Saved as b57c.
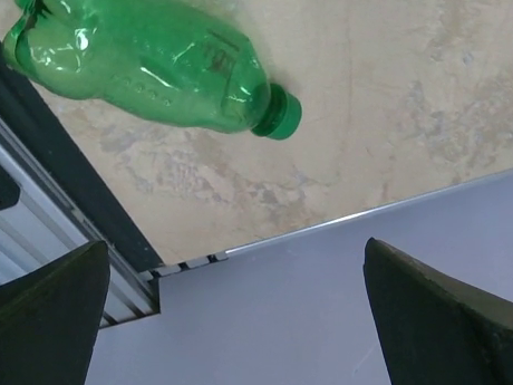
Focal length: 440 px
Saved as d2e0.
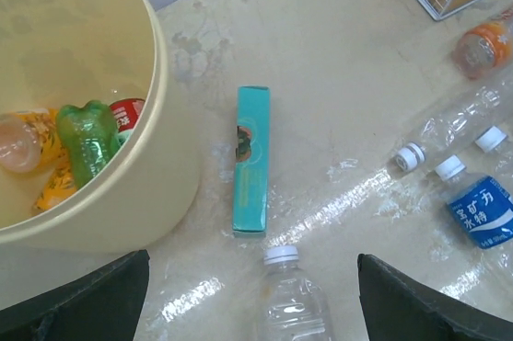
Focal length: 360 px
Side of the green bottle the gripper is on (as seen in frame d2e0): right
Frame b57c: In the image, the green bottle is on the left.
